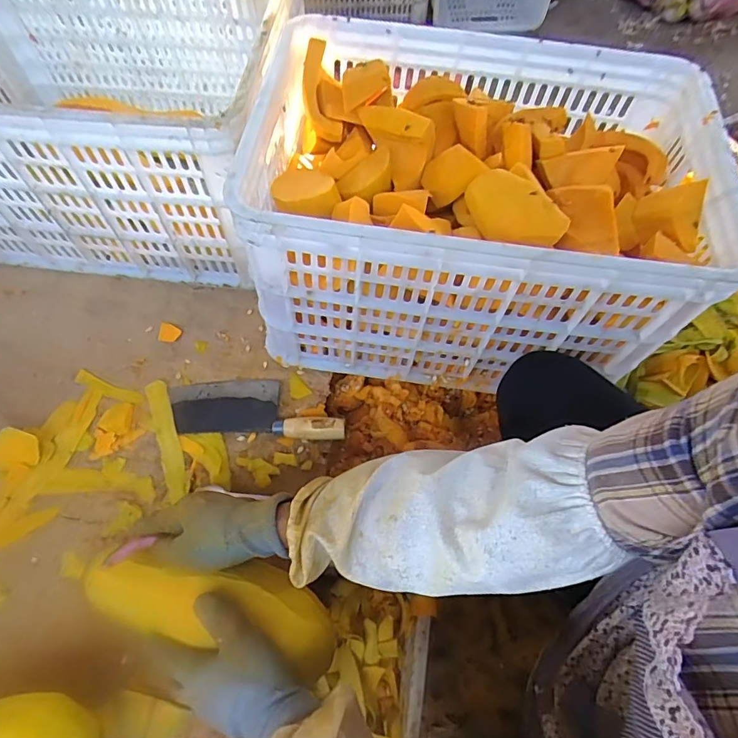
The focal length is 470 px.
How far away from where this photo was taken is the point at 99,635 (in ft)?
1.728

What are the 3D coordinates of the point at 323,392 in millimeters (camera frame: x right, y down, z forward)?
(-70, 39, 710)

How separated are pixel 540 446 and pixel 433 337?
299 mm

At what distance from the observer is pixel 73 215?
0.685 m

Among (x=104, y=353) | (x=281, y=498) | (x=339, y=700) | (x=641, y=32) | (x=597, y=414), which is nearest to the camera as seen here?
(x=339, y=700)

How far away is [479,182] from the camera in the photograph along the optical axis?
558 millimetres

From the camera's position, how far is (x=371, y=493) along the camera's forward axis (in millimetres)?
414

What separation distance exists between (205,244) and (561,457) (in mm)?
593

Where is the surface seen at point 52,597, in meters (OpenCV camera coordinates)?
(-0.395, 0.286, 0.550)

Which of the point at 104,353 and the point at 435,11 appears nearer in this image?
the point at 104,353

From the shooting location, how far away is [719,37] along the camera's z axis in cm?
161.2

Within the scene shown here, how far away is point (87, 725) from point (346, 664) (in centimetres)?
32.1

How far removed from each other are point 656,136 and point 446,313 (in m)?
0.411

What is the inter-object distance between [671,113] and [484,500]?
2.011 feet

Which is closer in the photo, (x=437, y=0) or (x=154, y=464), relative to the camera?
(x=154, y=464)

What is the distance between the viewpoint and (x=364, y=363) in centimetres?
71.1

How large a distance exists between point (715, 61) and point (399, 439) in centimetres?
171.2

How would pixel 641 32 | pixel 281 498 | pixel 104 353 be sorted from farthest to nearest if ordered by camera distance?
pixel 641 32 → pixel 104 353 → pixel 281 498

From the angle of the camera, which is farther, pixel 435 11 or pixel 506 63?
pixel 435 11

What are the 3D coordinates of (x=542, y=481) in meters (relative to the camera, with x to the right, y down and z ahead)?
(0.117, 0.078, 0.316)

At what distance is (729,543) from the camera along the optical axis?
0.736ft

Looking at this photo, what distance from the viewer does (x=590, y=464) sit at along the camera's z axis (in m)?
0.309

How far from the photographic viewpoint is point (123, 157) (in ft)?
1.907
